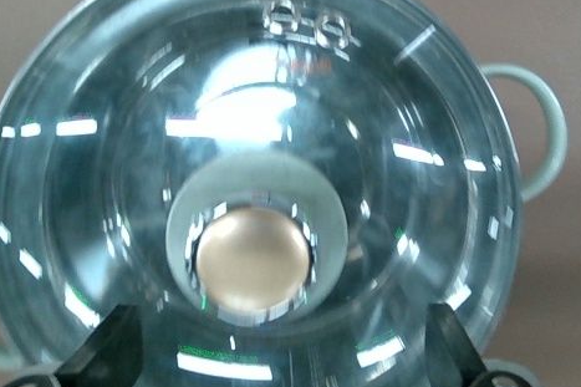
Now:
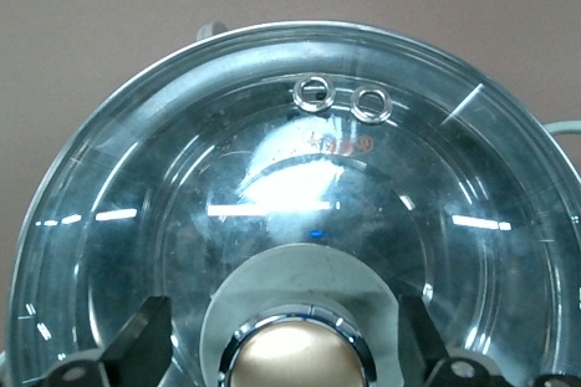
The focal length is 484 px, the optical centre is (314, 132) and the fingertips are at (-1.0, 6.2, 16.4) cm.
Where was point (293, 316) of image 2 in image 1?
[254, 204]
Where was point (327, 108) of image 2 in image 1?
[290, 32]
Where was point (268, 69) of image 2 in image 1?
out of view
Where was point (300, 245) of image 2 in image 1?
[260, 152]
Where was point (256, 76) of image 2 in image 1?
out of view
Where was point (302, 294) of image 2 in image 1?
[262, 188]
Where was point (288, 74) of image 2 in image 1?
out of view
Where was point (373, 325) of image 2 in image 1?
[320, 218]
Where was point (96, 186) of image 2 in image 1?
[59, 98]
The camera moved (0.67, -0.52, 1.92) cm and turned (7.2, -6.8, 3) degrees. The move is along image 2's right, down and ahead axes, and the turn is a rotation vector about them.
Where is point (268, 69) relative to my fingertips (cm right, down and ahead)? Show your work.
In image 1: out of view, so can't triangulate
Depth ≈ 20.0 cm
Right of the camera = (x - centre x) × depth / focal length = (268 - 314) × 20.0 / 484 = -1.9 cm
Down from the camera = (y - centre y) × depth / focal length = (69 - 132) × 20.0 / 484 = -2.6 cm
Offset = (right, down, depth) - fingertips = (-1.9, -2.6, 20.0) - (-1.0, 6.2, 16.4) = (-0.9, -8.8, 3.6) cm
Between the fingers? no
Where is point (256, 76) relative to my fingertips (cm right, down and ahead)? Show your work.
In image 1: out of view, so can't triangulate
Depth ≈ 20.1 cm
Right of the camera = (x - centre x) × depth / focal length = (256 - 314) × 20.1 / 484 = -2.4 cm
Down from the camera = (y - centre y) × depth / focal length = (76 - 132) × 20.1 / 484 = -2.3 cm
Offset = (right, down, depth) - fingertips = (-2.4, -2.3, 20.1) - (-1.0, 6.2, 16.4) = (-1.4, -8.5, 3.7) cm
Between the fingers? no
